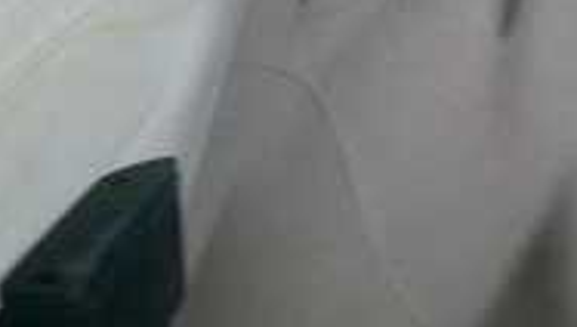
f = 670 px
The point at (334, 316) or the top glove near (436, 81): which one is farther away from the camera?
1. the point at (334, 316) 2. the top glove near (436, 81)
2
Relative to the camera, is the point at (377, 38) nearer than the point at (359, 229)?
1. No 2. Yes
1
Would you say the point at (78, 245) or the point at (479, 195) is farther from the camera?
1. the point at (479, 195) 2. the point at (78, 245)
1
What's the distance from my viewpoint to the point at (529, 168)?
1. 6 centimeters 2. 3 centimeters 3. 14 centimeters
3
